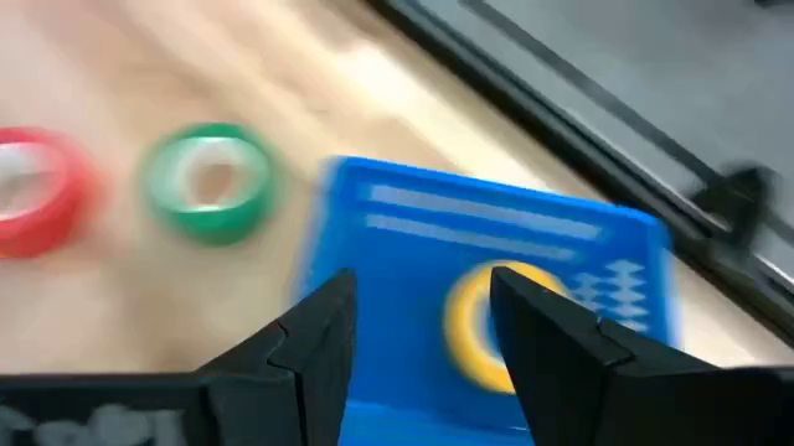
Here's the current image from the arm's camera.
The green tape roll at [211, 167], relative to the gripper: left side or right side? Tell me briefly. Left, no doubt.
Forward gap along the approach axis between gripper tips and the green tape roll at [211, 167]? Answer in centimeters. Round it. Tell me briefly. Estimated 13 cm.
Side of the orange-red tape roll at [40, 218] with respect to the end effector: left or right? Tell me briefly. Left for the orange-red tape roll at [40, 218].
With 6 cm more along my pointing direction, would I still be short of the blue basket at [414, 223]? yes
How far must I push the gripper forward so the fingertips line up with the orange-red tape roll at [40, 218]? Answer in centimeters. Round it. Tell me briefly. Approx. 8 cm.
